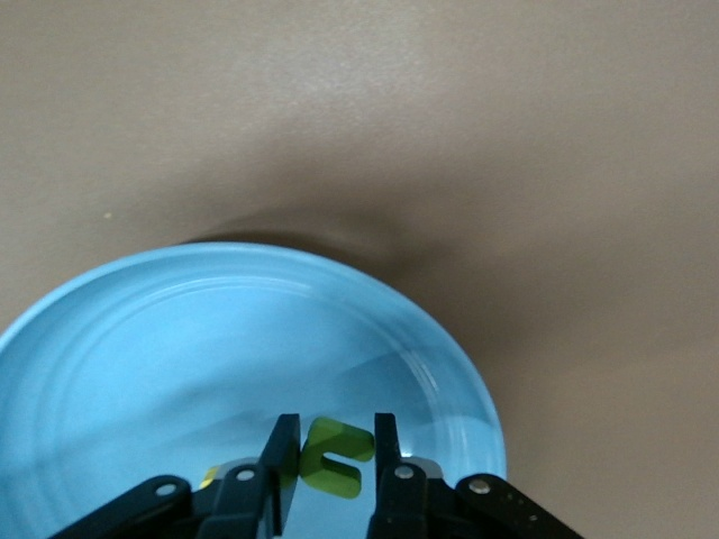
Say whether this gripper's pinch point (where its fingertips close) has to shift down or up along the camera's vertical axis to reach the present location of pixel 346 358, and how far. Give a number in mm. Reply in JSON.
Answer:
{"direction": "up", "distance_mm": 30}

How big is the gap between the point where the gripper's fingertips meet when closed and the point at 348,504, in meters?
0.041

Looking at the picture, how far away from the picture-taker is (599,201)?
0.161 m

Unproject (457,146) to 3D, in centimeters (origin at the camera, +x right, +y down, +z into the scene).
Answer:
(3.3, -4.5, 15.3)

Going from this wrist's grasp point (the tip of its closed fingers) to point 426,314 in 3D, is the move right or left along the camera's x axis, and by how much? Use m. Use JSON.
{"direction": "right", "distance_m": 0.031}

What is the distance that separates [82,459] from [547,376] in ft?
0.629

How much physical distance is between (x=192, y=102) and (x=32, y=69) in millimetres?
50

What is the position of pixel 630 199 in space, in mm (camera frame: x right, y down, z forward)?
(100, -28, 162)

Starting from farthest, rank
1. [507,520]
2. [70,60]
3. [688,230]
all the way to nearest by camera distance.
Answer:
[688,230], [70,60], [507,520]

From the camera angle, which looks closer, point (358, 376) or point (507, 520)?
point (507, 520)

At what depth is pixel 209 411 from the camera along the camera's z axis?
0.560 feet

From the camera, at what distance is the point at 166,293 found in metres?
0.152

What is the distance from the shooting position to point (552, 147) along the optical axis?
0.508ft

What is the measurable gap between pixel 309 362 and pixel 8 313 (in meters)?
0.113

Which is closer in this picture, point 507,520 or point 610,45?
point 507,520

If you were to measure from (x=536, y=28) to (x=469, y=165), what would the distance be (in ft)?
0.160

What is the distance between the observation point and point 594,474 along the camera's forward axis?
0.648 ft

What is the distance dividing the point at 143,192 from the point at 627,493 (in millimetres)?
245

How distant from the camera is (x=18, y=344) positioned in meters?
0.144

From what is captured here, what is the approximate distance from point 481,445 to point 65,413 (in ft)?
0.524

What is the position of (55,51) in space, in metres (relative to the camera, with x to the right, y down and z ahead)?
(-0.098, -0.071, 0.137)

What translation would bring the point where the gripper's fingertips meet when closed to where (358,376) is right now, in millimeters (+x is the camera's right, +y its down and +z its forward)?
(9, -23, 5)

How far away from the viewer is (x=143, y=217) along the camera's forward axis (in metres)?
0.153

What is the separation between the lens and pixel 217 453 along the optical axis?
176mm

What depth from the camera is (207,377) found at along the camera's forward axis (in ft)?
0.547

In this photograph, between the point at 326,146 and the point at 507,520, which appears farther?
the point at 326,146

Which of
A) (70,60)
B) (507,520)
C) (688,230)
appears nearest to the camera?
(507,520)
